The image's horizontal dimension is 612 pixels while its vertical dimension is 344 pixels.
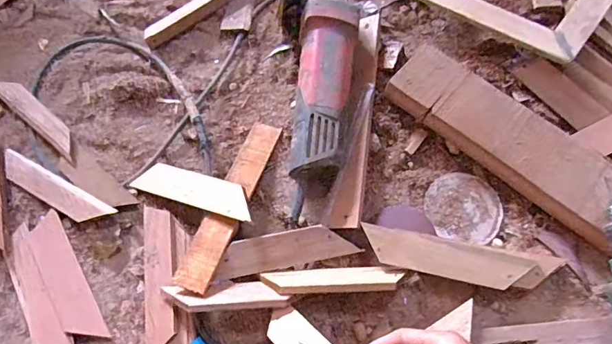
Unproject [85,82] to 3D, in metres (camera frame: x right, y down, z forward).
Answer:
(-0.283, -0.115, 0.572)

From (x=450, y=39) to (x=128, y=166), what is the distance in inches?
16.95

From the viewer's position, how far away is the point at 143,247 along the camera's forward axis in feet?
1.609

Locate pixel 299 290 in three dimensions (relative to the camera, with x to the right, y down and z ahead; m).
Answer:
(-0.006, 0.116, 0.444)

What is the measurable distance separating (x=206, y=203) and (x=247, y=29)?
242 millimetres

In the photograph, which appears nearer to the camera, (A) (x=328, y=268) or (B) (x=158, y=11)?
(A) (x=328, y=268)

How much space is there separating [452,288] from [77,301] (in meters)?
0.390

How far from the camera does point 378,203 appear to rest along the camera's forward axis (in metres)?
0.506

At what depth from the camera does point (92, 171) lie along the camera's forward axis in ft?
1.728

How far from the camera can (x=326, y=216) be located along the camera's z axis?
49.0 centimetres

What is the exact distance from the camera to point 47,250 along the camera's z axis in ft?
1.602

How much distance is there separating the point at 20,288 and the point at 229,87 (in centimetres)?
31.9

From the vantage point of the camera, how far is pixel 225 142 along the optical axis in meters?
0.533

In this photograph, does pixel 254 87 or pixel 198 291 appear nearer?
pixel 198 291

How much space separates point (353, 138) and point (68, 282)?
1.122 ft

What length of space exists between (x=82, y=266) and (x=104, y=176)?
103 millimetres

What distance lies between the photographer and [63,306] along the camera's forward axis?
46.4 centimetres

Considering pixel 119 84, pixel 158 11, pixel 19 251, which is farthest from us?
pixel 158 11

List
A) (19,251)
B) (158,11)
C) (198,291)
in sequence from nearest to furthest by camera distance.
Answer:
(198,291), (19,251), (158,11)

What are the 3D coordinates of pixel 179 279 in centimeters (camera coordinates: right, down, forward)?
(-12.6, 10.6, 44.7)

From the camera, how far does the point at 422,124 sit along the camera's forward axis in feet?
1.698

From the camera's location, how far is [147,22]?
0.599 m

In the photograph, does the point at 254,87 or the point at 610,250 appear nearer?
the point at 610,250
